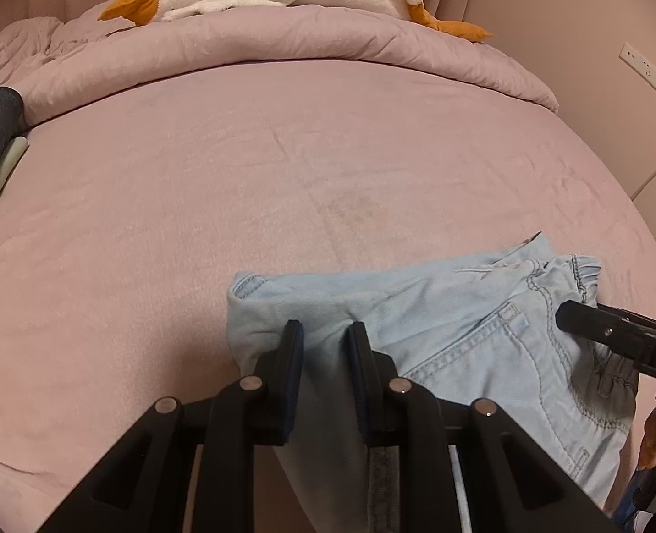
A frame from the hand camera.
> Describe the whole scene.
A bed with pink bedding fills most of the view, with a rolled-back cover and something white and orange at the far end. A light blue denim garment lies in front, with a black two-fingered gripper over it. Part of another black gripper shows on the right, and there is a power outlet on the wall at the upper right.
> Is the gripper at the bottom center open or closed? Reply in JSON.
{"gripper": "open"}
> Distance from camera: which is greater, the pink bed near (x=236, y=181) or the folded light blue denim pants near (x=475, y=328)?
It would be the pink bed.
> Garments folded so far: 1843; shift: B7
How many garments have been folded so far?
So far, 1843 garments have been folded.
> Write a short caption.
A black gripper reaches toward a light blue denim garment on a pink bed.
